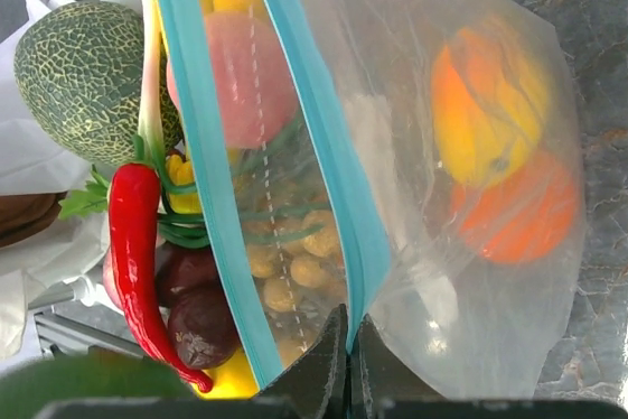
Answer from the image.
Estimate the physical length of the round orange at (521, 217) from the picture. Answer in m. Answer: Approximately 0.085 meters.
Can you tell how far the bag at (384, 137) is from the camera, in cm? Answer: About 27.9 centimeters from the camera.
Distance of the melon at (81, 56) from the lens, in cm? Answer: 28.5 centimeters or so.
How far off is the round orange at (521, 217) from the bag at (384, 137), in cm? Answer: Around 10.5 centimeters.
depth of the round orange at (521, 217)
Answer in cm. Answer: Close to 29.0 centimeters.
